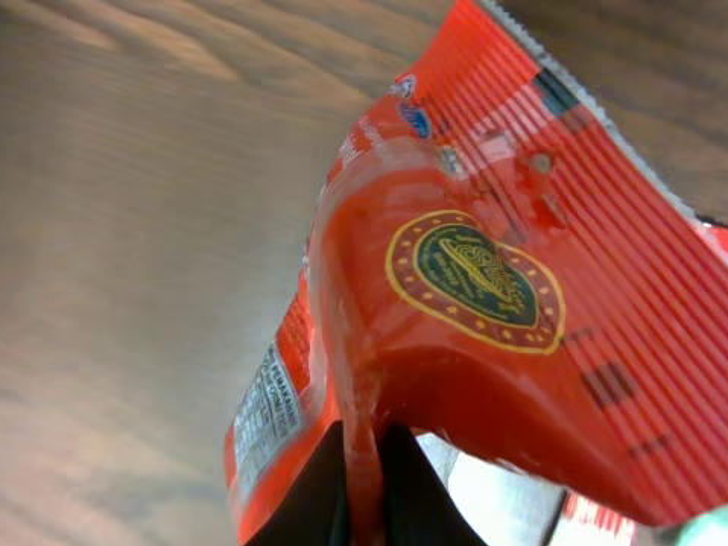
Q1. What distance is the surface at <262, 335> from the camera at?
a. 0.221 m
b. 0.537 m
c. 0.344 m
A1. a. 0.221 m

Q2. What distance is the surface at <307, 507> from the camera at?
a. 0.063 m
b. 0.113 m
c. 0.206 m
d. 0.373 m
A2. a. 0.063 m

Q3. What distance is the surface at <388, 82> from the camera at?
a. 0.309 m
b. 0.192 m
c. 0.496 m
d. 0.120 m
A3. b. 0.192 m

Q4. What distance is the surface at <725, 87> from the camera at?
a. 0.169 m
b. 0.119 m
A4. a. 0.169 m

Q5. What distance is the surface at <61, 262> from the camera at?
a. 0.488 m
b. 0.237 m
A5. b. 0.237 m

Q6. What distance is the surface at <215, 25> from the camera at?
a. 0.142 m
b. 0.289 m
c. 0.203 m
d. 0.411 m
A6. c. 0.203 m

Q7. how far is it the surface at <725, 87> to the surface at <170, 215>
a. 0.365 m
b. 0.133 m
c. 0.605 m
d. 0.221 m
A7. d. 0.221 m

